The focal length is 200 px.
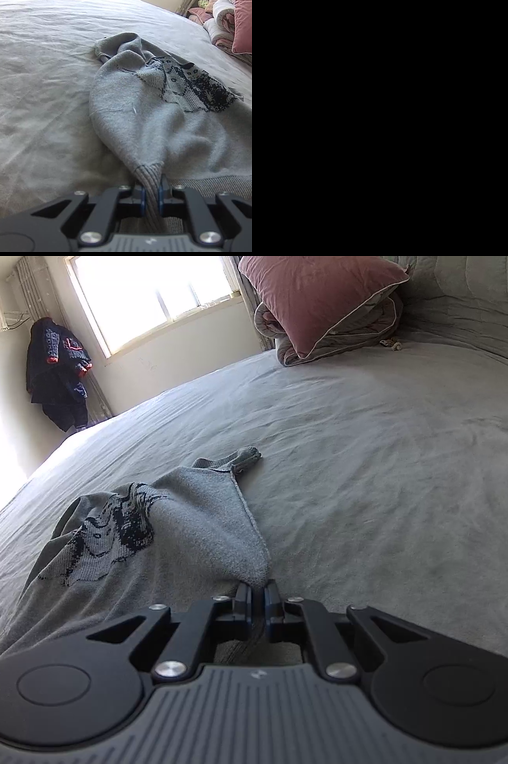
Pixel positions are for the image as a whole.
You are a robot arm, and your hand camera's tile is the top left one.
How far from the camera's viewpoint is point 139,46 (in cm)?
39.0

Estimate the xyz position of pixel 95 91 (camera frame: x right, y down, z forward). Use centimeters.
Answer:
(-3.8, -4.3, 24.8)

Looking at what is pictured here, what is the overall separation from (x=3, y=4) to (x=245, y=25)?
1.03m

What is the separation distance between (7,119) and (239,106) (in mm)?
311

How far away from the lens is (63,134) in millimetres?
215

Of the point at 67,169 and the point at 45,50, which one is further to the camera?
the point at 45,50

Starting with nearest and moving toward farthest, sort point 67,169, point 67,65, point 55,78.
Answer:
point 67,169
point 55,78
point 67,65

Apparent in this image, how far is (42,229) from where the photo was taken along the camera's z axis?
6.2 centimetres

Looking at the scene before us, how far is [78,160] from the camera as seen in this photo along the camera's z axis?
197 millimetres

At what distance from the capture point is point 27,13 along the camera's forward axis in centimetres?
46.6

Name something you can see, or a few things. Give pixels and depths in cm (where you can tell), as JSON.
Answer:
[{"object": "grey bedsheet", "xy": [16, 74], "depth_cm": 26.2}, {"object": "grey knit sweater", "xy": [152, 128]}]

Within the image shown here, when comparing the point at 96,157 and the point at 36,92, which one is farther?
the point at 36,92

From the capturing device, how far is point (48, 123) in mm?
219

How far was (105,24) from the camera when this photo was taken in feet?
1.86

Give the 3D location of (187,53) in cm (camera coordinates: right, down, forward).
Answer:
(19.8, -24.2, 62.4)

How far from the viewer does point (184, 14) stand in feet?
6.97

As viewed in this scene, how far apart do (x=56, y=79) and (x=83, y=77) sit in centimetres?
4.5

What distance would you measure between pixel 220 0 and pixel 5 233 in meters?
1.66
